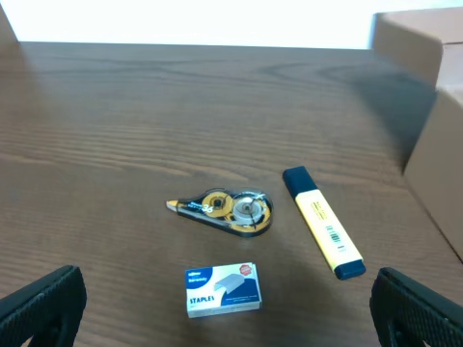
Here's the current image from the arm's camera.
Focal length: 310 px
fingertips → the yellow highlighter at (343, 258)	17.3 centimetres
